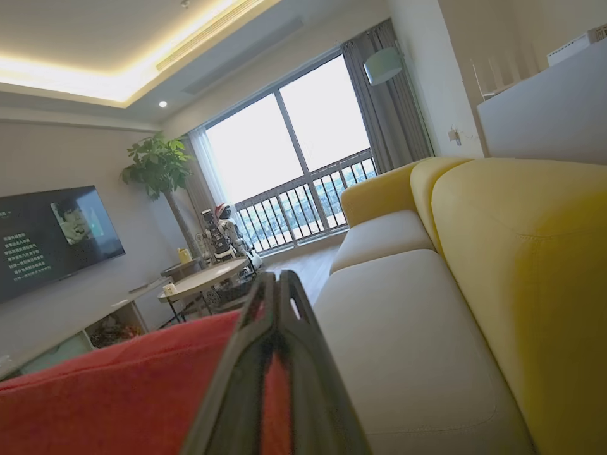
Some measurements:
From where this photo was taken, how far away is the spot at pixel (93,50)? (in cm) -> 264 cm
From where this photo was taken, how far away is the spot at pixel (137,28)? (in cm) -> 260 cm
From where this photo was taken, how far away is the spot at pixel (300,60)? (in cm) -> 333 cm
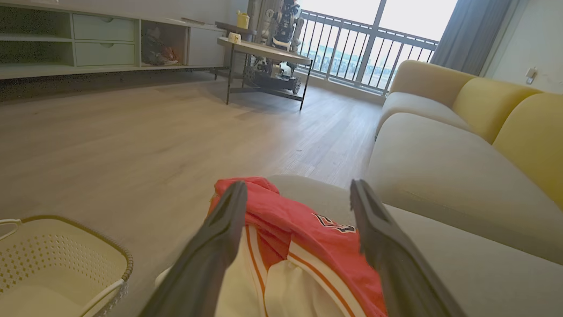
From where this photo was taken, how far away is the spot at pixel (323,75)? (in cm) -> 366 cm
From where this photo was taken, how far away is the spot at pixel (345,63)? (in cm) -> 349 cm
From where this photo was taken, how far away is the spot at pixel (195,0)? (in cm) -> 254 cm
